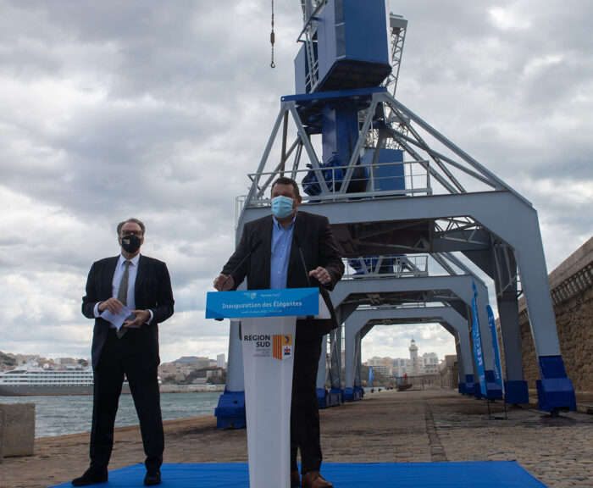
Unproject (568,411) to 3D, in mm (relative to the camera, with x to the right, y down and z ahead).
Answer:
(5478, 3375, 10625)

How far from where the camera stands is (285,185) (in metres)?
3.69

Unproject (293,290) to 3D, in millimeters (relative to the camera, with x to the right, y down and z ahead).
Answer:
(-17, 262, 2990)

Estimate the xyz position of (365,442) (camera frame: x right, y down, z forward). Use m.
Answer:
(1.00, 2.88, 7.64)

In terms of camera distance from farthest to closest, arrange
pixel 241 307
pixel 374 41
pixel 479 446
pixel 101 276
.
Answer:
pixel 374 41 > pixel 479 446 > pixel 101 276 > pixel 241 307

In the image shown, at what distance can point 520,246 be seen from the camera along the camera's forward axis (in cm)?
1113

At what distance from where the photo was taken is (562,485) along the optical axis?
3838mm

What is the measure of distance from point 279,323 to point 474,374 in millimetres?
22697

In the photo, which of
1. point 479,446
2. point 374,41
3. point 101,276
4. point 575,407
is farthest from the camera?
point 374,41

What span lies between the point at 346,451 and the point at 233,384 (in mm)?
5433

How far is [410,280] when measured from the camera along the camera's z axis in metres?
21.8

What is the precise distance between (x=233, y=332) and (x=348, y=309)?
56.4 feet

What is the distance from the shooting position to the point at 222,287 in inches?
139

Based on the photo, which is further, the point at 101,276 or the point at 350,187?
the point at 350,187

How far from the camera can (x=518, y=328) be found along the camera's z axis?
15617 millimetres

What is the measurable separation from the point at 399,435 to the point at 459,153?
6739 millimetres

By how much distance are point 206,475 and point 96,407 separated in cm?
100

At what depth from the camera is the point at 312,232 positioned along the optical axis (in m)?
3.77

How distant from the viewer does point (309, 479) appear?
3330 millimetres

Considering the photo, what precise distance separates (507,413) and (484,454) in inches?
318

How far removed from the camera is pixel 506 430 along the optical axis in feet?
28.3

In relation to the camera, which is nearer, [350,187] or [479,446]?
[479,446]

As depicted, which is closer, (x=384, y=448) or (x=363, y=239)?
(x=384, y=448)
